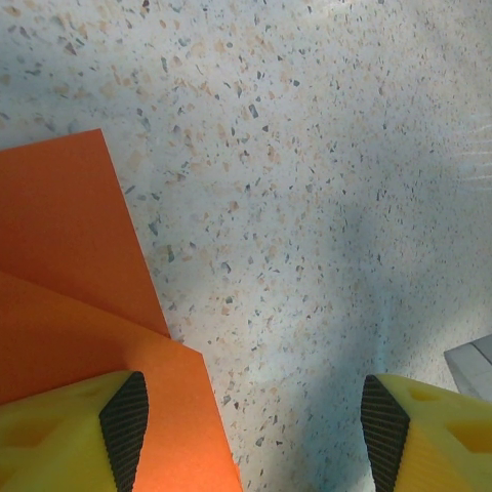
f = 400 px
- What's the horizontal offset of the layered orange paper @ x=12, y=332 from the tool tip in this view? A rough figure will do.
- 2 inches left, roughly.
- How much distance separates the camera from the layered orange paper @ x=12, y=332? A rough figure will do.
- Somewhere near 3 inches.
